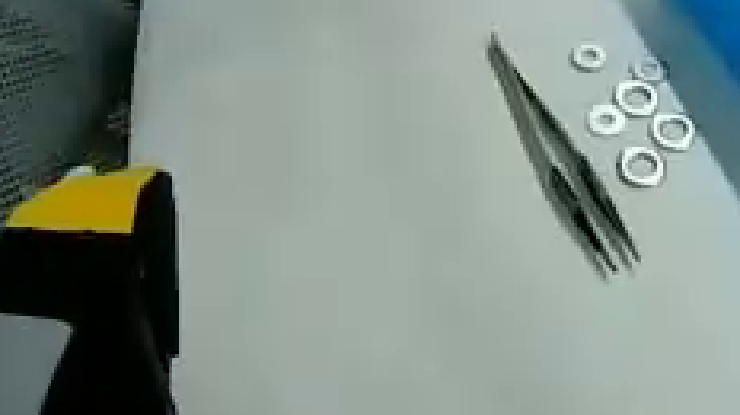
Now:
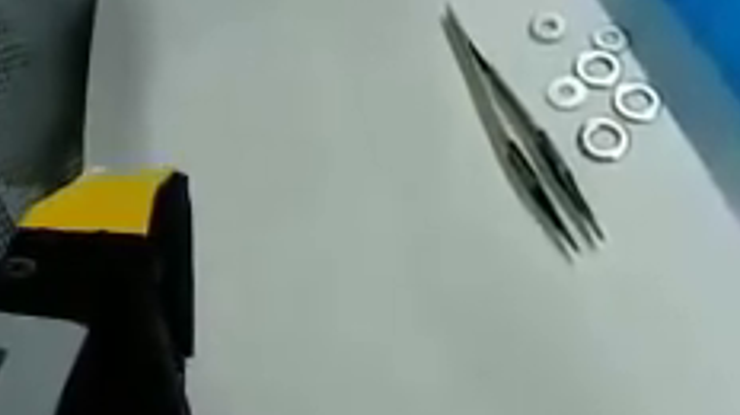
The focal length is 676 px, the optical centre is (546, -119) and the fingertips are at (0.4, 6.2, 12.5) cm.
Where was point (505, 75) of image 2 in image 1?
[549, 103]
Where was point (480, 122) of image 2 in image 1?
[523, 149]
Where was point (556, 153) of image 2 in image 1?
[596, 179]
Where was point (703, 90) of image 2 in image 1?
[736, 122]
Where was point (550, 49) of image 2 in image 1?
[590, 78]
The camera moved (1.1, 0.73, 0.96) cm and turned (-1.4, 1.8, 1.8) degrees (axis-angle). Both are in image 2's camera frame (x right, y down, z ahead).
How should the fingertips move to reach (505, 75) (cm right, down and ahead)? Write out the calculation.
Match in image 1: (549, 103)
Lens distortion: too large to triangulate
Depth: about 26.6 cm
Right of the camera: about -1.7 cm
Down from the camera: about 7.9 cm
Offset = (right, down, depth) - fingertips = (-1.7, 7.9, 26.6) - (0.4, 6.2, 12.5) = (-2.1, 1.7, 14.1) cm
Would the fingertips close on that exact spot? no
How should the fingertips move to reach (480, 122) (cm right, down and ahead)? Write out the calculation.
Match in image 1: (523, 149)
Lens distortion: too large to triangulate
Depth: about 24.6 cm
Right of the camera: about -2.6 cm
Down from the camera: about 9.2 cm
Offset = (right, down, depth) - fingertips = (-2.6, 9.2, 24.6) - (0.4, 6.2, 12.5) = (-3.0, 3.0, 12.1) cm
Would the fingertips close on that exact spot? no
